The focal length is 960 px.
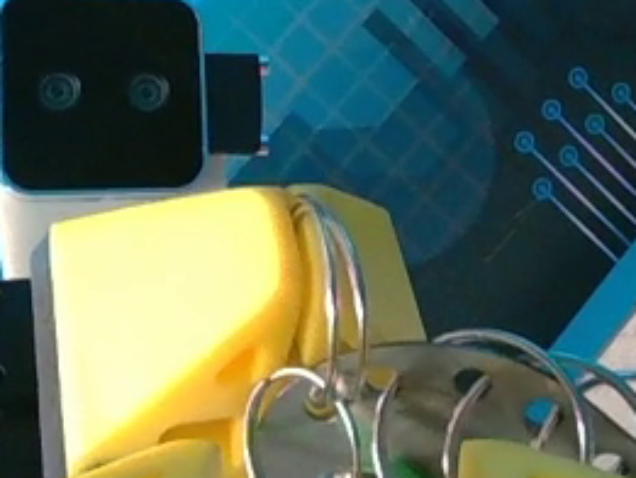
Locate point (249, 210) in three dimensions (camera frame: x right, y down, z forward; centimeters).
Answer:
(-0.8, -0.3, 11.3)

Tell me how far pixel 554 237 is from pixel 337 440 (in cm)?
73.3

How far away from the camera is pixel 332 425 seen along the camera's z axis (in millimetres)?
117

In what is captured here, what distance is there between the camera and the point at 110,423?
0.376 ft

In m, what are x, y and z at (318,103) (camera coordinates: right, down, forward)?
(0.000, -0.109, 0.759)

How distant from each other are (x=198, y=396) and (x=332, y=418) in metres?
0.016

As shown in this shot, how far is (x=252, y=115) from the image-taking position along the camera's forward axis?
21.2cm

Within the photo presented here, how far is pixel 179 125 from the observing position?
200 millimetres

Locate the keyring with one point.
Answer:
(352,271)

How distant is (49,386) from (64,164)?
6.3cm

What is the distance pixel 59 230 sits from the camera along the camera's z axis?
12.8 cm

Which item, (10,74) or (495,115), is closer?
(10,74)

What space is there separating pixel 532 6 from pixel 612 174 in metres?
0.163

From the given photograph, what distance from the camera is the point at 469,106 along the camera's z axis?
789mm

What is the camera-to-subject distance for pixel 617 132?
82.4 centimetres

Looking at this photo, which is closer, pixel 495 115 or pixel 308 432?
pixel 308 432

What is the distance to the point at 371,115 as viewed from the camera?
2.528 feet

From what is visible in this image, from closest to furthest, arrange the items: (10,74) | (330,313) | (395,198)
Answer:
(330,313) → (10,74) → (395,198)
